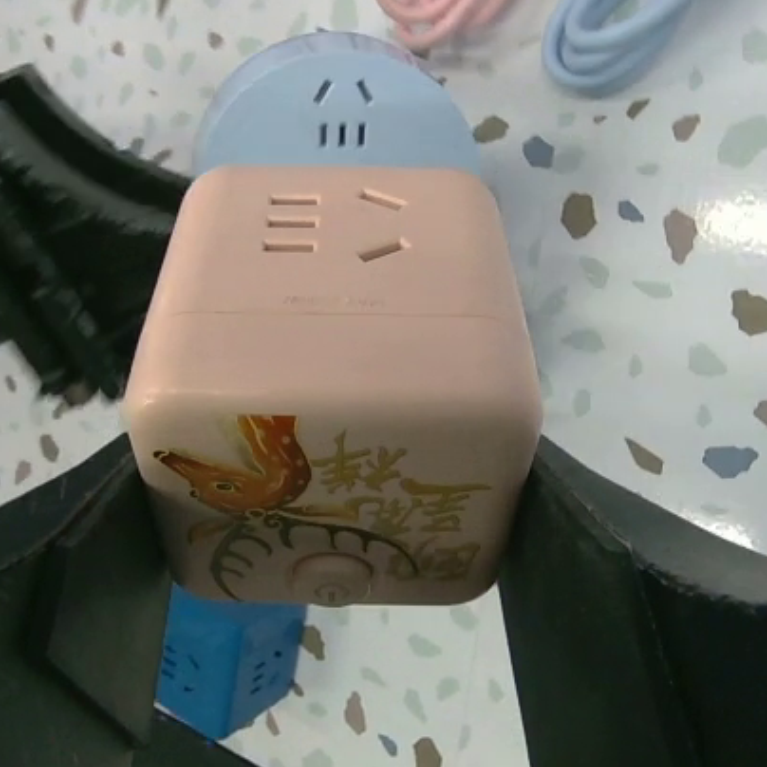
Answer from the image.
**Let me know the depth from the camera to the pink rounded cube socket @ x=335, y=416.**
roughly 0.097 m

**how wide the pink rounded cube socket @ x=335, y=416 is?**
roughly 0.055 m

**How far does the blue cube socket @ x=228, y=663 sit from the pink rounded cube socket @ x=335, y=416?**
roughly 0.282 m

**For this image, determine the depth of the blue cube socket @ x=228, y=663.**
roughly 0.338 m

